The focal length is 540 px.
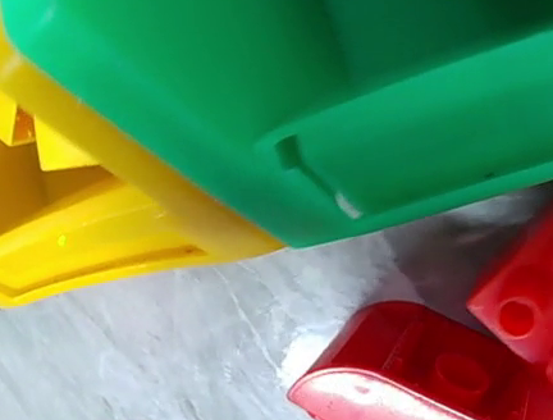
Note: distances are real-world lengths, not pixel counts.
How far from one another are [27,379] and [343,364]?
0.201m

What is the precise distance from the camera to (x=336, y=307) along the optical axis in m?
0.138

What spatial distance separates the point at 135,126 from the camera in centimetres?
6.7

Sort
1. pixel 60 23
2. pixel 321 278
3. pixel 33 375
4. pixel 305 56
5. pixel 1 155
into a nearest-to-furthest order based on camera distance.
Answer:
pixel 60 23, pixel 305 56, pixel 321 278, pixel 1 155, pixel 33 375

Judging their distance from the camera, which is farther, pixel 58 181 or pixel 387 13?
pixel 58 181

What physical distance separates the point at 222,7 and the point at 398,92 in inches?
1.15

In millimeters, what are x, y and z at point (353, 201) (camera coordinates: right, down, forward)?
(12, -1, 85)

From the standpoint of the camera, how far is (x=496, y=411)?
0.094m

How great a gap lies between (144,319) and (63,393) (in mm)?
86

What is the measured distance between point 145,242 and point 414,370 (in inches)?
2.41

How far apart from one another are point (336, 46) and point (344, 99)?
1.68 inches

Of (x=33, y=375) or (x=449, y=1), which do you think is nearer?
(x=449, y=1)

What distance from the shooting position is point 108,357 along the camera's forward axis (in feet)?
0.638

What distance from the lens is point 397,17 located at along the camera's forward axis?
4.21 inches

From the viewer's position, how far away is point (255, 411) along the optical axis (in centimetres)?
16.3

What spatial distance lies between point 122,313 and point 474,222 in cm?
12.4

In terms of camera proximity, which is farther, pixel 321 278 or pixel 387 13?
pixel 321 278

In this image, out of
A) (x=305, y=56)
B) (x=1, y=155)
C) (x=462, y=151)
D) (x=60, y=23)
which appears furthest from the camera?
(x=1, y=155)

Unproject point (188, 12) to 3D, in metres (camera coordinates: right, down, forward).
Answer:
(-0.012, -0.026, 0.069)

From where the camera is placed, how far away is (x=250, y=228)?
3.79 inches

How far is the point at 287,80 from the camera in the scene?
0.287 feet

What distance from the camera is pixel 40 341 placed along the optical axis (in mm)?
220

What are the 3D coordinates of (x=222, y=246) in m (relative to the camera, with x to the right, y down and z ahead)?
(-0.010, 0.007, 0.104)
